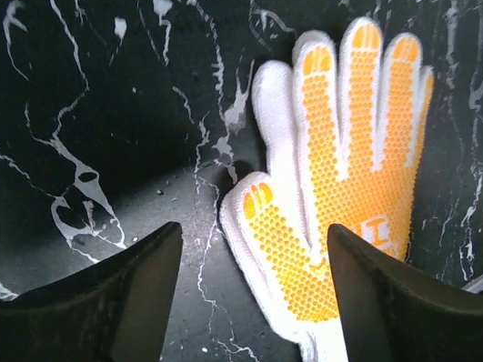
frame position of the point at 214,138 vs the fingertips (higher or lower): Higher
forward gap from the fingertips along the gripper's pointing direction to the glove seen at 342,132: 7.4 centimetres
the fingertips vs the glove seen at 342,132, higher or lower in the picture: Lower
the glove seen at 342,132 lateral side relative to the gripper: Right
